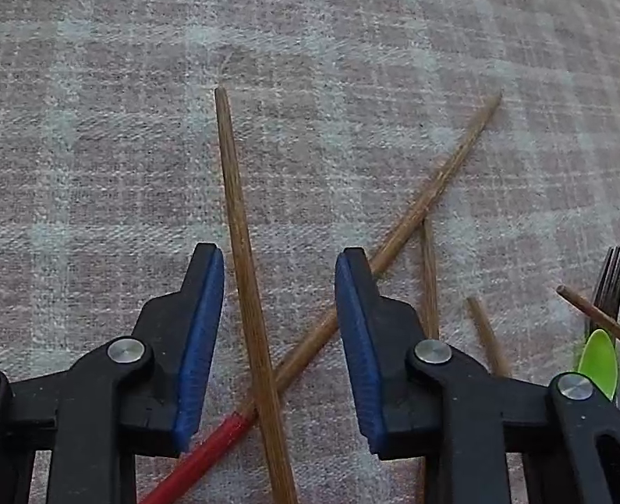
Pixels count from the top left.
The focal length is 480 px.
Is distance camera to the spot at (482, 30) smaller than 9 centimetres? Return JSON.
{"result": false}
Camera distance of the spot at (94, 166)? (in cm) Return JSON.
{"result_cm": 14.2}
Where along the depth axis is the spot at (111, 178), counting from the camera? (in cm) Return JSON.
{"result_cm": 14.3}
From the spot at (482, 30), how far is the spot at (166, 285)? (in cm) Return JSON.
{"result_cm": 19.2}
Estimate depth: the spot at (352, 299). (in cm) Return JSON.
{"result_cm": 10.1}
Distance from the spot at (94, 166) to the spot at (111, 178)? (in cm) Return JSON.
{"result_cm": 0.7}
